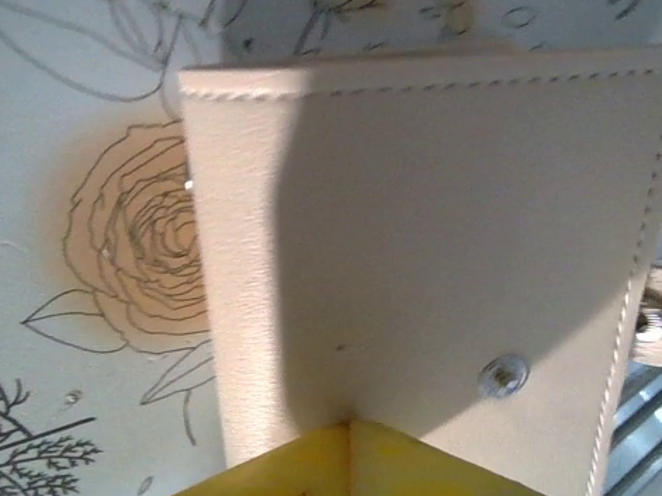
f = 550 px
Looking through the camera, the surface at (589, 429) is about 10.5 cm away.
Looking through the camera, the small round snap at (503, 373) is about 9.5 cm away.
Looking through the camera, the surface at (222, 181) is about 7.5 cm away.
Looking through the camera, the surface at (416, 387) is about 9.2 cm away.
